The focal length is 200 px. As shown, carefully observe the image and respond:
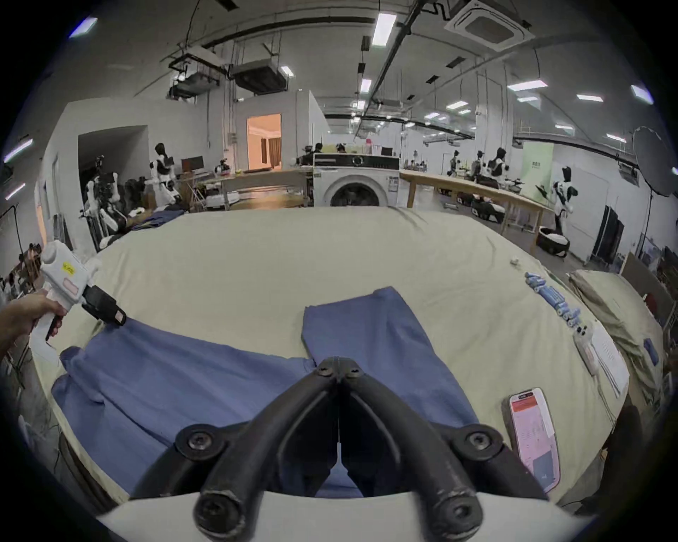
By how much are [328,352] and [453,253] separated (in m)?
0.462

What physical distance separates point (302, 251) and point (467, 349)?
1.358 ft

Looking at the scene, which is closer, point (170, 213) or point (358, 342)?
point (358, 342)

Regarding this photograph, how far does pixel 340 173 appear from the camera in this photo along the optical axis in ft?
4.016

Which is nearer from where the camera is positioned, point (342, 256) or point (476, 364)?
point (476, 364)

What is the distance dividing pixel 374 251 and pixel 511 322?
1.171 ft

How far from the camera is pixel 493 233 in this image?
714 millimetres

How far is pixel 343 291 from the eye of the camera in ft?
1.184

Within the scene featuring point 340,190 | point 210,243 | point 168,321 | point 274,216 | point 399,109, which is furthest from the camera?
point 399,109

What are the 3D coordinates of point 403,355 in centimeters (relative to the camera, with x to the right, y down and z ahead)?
(8.1, 10.5, 22.7)

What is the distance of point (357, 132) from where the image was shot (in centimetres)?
651.1

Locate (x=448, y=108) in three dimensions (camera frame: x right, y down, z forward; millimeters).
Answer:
(4134, -6142, 5155)

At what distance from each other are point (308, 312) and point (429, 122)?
882.8 centimetres

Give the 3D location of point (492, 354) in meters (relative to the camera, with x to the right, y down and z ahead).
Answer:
(0.232, 0.125, 0.227)

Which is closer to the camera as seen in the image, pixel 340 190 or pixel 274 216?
pixel 274 216

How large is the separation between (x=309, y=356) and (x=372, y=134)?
27.080 ft

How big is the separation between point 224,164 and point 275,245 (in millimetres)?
3720

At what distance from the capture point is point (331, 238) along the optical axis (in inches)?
22.80

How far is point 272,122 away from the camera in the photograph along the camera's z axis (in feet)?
15.812

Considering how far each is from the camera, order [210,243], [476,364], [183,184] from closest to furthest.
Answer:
[476,364]
[210,243]
[183,184]

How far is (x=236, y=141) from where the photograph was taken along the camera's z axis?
485.6cm

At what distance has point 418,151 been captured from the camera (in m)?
6.267

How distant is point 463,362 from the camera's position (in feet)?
0.734
